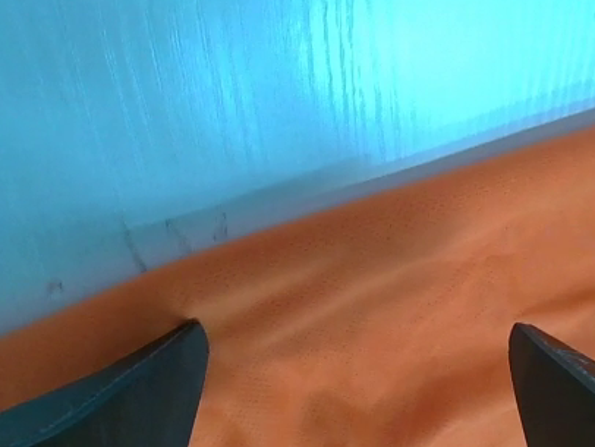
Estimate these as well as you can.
Prompt: Between the point at [576, 424] and the point at [148, 164], how much farther out is the latter? Answer in a sentence.
Response: It's 0.043 m farther away.

Prompt: How far is the point at [419, 342] from where the picture was taken? Answer in a sentence.
Response: It's roughly 0.183 m from the lens.

Prompt: Compute the depth of the point at [474, 204] in camera coordinates. Tell me briefly.
Response: 0.166 m.

Prompt: How far apart, point to point, are the point at [449, 270] and the point at [148, 164]? Tell me briefly.
Response: approx 0.093 m

Prompt: What distance separates the point at [362, 305] from the camera? Tell me briefly.
Response: Estimated at 0.170 m.

Prompt: Range to the point at [449, 270]? Tell me briefly.
Response: Approximately 0.174 m.

Prompt: Tell me how far it is between the point at [419, 342] and the point at [76, 331]. Answer in a sentence.
Response: My estimate is 0.102 m.

Prompt: Find out if the point at [76, 331] is farther than 0.1 m from the camera
Reply YES or NO.
Response: YES

